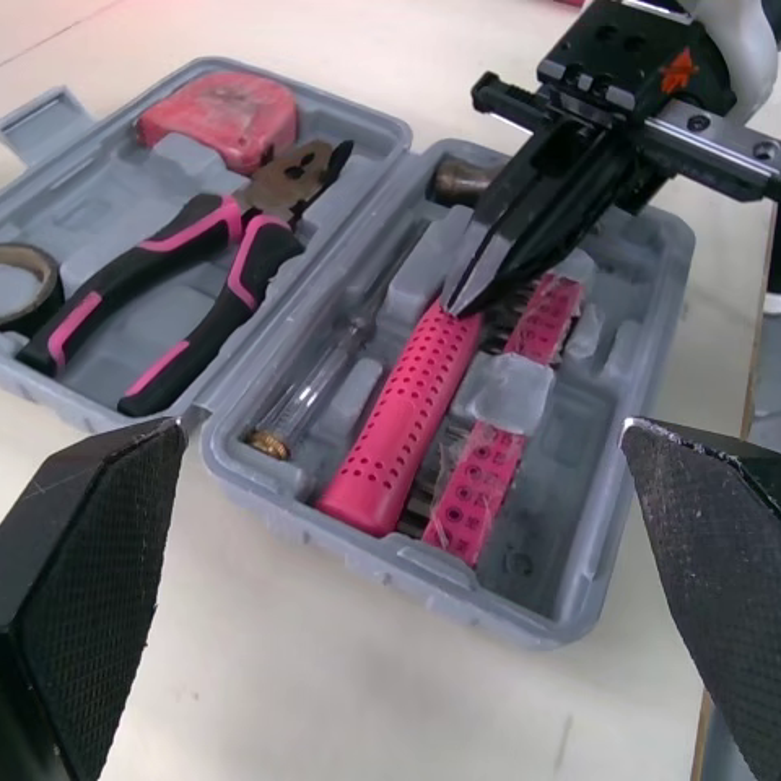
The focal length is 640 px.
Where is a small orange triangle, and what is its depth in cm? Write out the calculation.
Position in the image: (674, 67)
Edge pixels: (661, 90), (692, 59)
Span in pixels = √((692 - 661)² + (90 - 59)²) = 44 px
Physical span ≈ 1.3 cm
Depth = focal length × physical span / span in pixels = 640 × 1.3 / 44 = 18.9 cm
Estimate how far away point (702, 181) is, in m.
0.190
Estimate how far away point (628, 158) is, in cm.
20.0
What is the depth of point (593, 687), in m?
0.174
